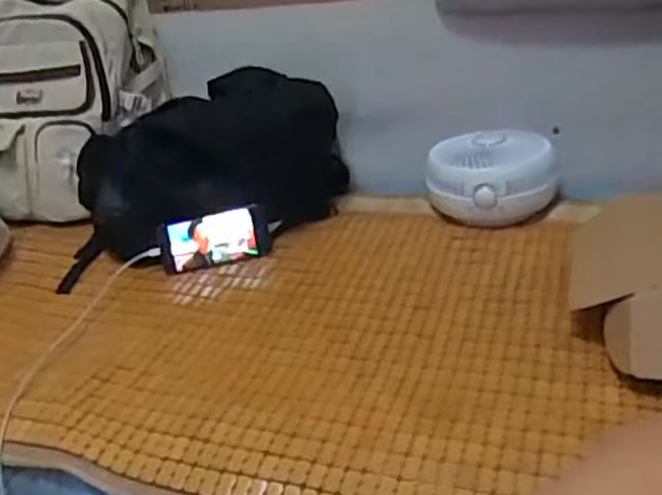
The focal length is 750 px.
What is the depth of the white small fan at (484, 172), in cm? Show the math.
Endpoints: (425, 178), (559, 178)
Actual span: about 20.7 cm
Apparent span = 559 - 425 = 134 px
Depth = focal length * actual span / apparent span = 750 * 20.7 / 134 = 115.9 cm
